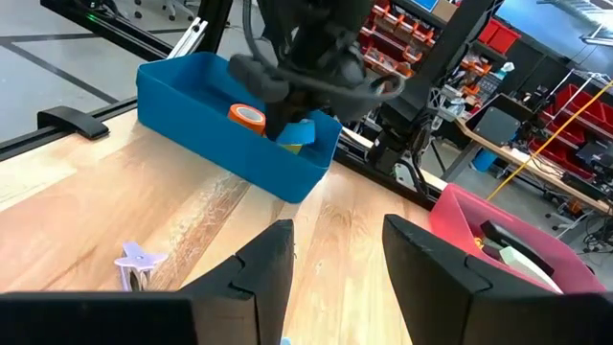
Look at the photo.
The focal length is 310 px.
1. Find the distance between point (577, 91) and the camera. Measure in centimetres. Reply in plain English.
Point (577, 91) lies at roughly 383.7 cm from the camera.
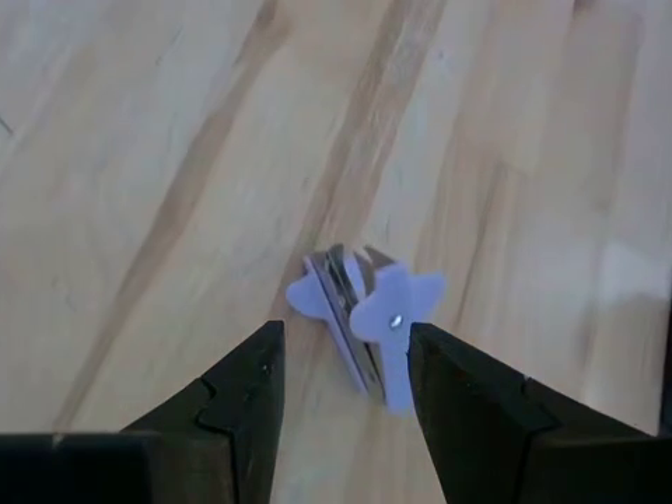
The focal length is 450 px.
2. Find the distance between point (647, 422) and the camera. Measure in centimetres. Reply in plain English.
Point (647, 422) lies at roughly 20.5 cm from the camera.
